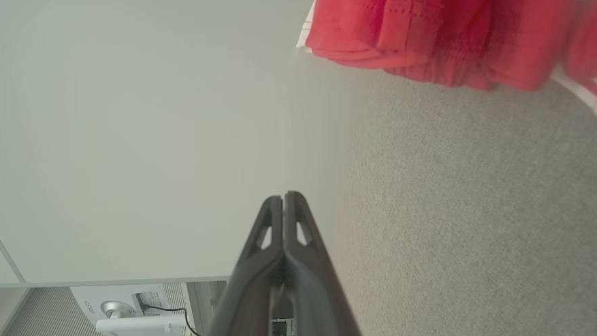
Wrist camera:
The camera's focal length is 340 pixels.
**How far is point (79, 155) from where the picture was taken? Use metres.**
0.745 metres

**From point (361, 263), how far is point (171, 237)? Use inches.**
26.4 inches

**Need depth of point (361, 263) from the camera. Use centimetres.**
38.7 centimetres

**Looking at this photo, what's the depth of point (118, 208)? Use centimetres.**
82.8 centimetres

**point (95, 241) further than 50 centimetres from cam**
Yes

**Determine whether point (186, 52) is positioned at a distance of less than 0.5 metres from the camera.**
No

